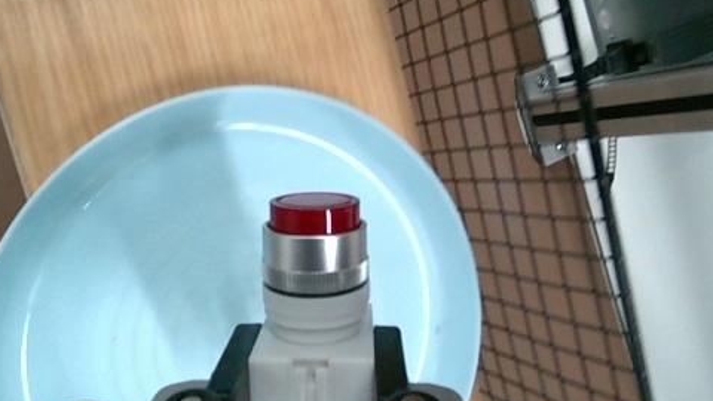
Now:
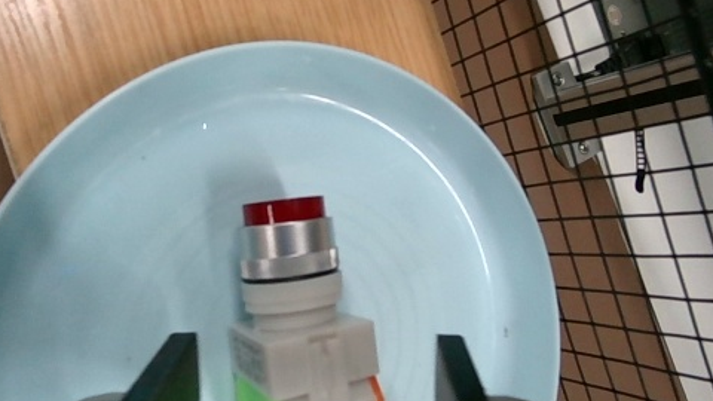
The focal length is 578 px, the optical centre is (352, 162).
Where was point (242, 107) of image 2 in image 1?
[216, 137]
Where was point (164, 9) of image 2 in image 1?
[153, 49]
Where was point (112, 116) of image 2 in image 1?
[104, 149]
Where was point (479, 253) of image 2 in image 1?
[418, 262]
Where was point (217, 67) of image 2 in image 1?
[194, 107]
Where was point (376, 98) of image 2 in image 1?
[333, 131]
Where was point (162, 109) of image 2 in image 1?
[147, 140]
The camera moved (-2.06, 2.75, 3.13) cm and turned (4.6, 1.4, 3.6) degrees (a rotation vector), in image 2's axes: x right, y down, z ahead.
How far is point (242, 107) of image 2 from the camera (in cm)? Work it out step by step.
In image 1: (216, 137)
Lens distortion: small
Corrected for the turn = (216, 137) rotated by (-4.6, -1.4, -3.6) degrees = (201, 192)
Shift in y = 192 − 107 = 85 px
Pixels from centre = 192 − 162 = 30 px
Depth = (focal length × move down − pixels from centre × move ahead) / shift = (578 × 2.75 − 30 × 3.13) / 85 = (1589.5 − 93.9) / 85 = 1495.6 / 85 = 17.6 cm
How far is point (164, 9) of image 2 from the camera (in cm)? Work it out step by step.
In image 1: (153, 49)
Lens distortion: small
Corrected for the turn = (153, 49) rotated by (-4.6, -1.4, -3.6) degrees = (134, 109)
Shift in y = 109 − 9 = 100 px
Pixels from centre = 109 − 162 = -53 px
Depth = (focal length × move down − pixels from centre × move ahead) / shift = (578 × 2.75 − (-53) × 3.13) / 100 = (1589.5 − (-165.89)) / 100 = 1755.39 / 100 = 17.6 cm
